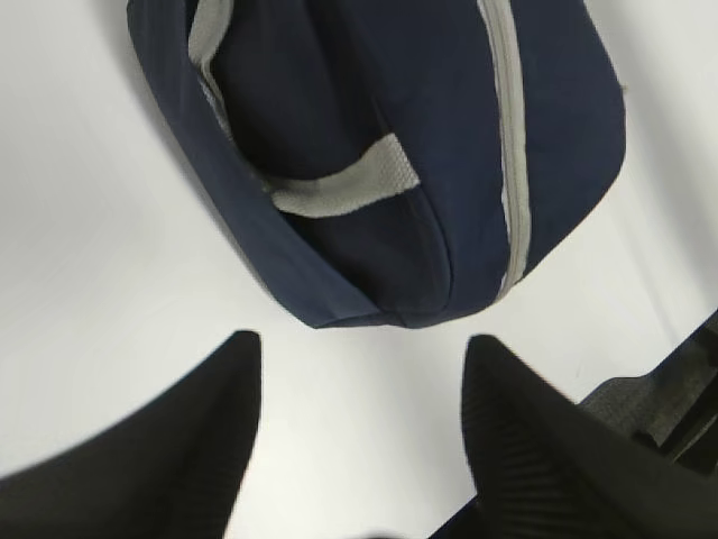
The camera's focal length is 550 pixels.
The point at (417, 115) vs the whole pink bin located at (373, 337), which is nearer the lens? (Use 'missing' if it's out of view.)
missing
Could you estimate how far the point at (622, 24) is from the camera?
554 mm
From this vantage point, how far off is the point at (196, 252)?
368 mm
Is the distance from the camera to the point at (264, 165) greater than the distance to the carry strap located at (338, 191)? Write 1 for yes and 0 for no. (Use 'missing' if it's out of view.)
1
